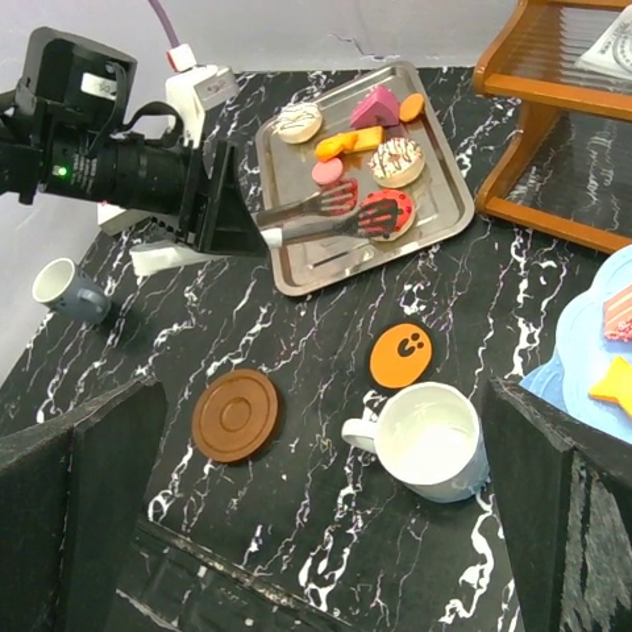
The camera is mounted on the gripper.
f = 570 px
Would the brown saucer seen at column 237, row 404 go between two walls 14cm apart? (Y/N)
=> Y
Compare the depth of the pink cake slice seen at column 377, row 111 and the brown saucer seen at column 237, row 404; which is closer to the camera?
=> brown saucer
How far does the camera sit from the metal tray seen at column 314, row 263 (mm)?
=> 720
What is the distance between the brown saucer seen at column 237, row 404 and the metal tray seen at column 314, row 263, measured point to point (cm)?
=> 19.9
